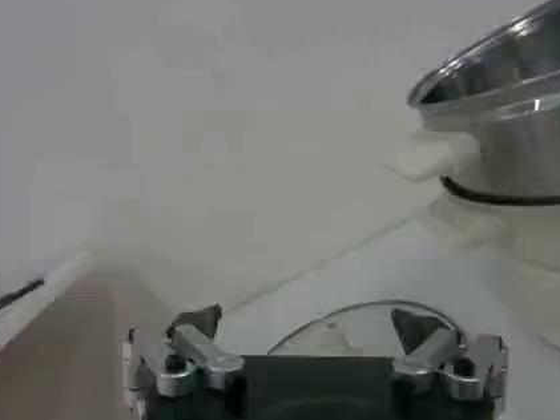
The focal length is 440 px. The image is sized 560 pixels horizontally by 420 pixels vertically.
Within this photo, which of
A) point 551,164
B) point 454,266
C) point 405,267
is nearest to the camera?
point 551,164

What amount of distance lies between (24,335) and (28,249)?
0.545 ft

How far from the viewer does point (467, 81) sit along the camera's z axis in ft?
1.382

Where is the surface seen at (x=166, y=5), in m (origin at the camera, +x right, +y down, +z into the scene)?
(-0.156, -0.282, 0.604)

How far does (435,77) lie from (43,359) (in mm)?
784

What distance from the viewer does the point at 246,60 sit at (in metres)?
0.622

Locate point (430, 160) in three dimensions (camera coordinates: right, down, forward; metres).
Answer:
(0.096, -0.032, 0.279)

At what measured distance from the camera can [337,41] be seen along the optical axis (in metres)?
0.609

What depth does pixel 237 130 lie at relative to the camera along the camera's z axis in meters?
0.653

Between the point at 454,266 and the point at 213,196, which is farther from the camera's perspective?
the point at 213,196

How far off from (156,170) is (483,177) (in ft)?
1.676

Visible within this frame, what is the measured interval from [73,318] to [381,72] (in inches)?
25.35

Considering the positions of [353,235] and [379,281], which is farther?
[353,235]

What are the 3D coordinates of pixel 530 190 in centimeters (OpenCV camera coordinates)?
(14.9, -1.2, 25.8)

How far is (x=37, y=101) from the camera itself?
0.651 metres

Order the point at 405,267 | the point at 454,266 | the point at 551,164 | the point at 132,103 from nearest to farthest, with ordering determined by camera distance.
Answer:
the point at 551,164, the point at 454,266, the point at 405,267, the point at 132,103

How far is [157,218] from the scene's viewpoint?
70.0cm

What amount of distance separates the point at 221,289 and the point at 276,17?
430 millimetres

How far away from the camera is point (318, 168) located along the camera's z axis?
2.186 ft

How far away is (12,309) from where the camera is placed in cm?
56.3

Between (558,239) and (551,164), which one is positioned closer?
(551,164)

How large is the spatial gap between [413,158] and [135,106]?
0.479 meters

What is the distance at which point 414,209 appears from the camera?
0.681 m
